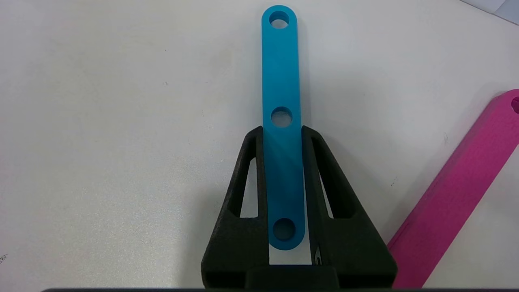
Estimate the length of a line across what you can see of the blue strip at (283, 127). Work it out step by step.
True size ≈ 1.6 cm
Edge pixels: (263, 128), (301, 127)
Apparent size = √((301 - 263)² + (128 - 127)²) = 38 px
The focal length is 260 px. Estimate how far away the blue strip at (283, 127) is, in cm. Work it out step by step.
Distance from the camera = focal length · true size / apparent size = 260 · 1.6 / 38 = 10.9 cm
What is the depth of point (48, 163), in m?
0.11
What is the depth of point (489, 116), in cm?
11.1
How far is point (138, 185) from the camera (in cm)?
11.1
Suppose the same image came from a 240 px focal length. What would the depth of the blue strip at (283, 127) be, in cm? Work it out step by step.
Distance from the camera = focal length · true size / apparent size = 240 · 1.6 / 38 = 10.1 cm
